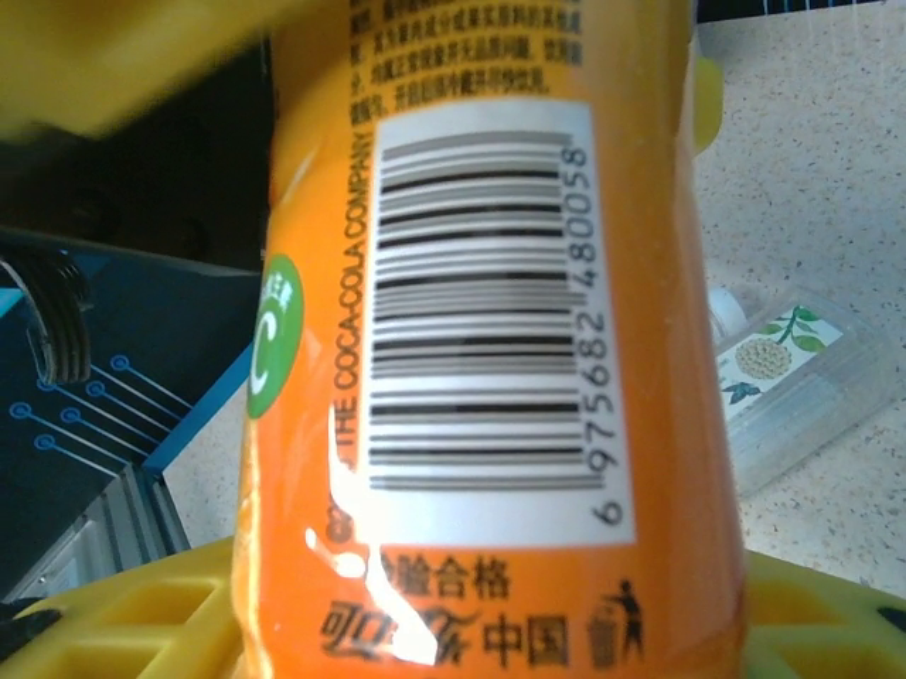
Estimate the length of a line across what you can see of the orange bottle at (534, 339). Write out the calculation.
Real size: about 5.1 cm
Edge pixels: (256, 339), (708, 339)
Apparent size = 708 - 256 = 452 px
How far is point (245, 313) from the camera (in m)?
0.668
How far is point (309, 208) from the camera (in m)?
0.062
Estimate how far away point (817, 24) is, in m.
0.460
